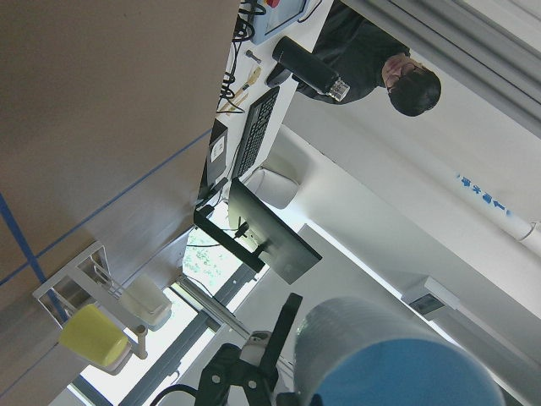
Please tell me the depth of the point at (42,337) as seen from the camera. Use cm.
77.3 cm from the camera.
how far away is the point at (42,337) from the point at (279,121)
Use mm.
Around 1125 mm, point to point.
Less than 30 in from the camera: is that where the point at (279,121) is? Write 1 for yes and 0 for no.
0
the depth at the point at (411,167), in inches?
About 97.4 in from the camera.
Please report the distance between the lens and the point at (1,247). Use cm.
I'd say 48.4 cm.
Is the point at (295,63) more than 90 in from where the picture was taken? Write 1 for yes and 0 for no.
0
